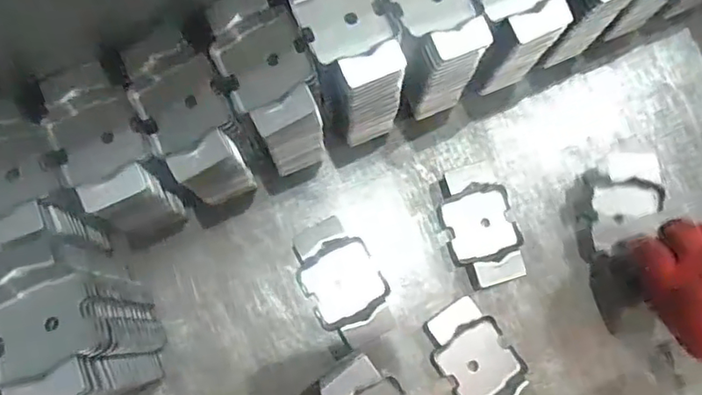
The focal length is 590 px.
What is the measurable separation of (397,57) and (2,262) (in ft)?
0.814

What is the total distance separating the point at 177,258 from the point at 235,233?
47mm

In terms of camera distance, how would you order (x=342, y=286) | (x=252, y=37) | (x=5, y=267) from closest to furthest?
(x=5, y=267) < (x=252, y=37) < (x=342, y=286)

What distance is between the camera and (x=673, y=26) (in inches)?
19.49

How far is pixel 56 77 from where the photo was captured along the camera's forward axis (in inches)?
14.23

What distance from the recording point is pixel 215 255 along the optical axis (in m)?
0.451

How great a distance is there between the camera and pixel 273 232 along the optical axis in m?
0.454

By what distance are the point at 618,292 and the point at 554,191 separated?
0.295 ft

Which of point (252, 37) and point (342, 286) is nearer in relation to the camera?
point (252, 37)

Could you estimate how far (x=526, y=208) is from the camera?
0.462m

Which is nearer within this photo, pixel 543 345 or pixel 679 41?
pixel 543 345

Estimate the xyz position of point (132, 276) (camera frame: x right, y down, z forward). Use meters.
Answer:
(-0.161, 0.059, 0.439)

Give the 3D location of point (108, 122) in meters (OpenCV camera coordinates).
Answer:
(-0.150, -0.047, 0.368)

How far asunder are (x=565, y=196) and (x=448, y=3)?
0.185 m

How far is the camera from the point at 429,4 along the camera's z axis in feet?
1.220

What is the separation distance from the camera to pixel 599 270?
0.455 m

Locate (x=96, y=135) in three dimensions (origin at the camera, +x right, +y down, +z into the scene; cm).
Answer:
(-15.8, -3.8, 36.8)

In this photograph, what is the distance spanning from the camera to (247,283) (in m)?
0.447

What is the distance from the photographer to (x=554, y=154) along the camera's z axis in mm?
474

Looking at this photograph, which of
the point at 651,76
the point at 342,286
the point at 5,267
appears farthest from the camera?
the point at 651,76

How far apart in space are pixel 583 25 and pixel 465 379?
26.9 cm

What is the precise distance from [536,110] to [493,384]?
217mm

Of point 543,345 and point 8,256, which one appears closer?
point 8,256
